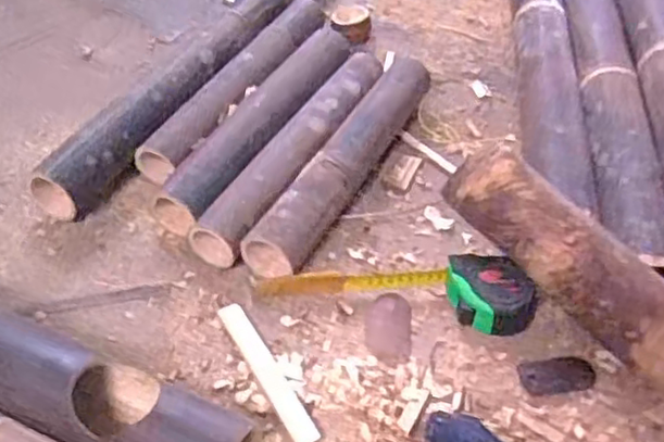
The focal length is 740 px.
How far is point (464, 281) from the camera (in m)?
0.701
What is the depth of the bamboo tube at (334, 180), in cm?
84.0
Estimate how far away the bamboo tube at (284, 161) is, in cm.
84.7
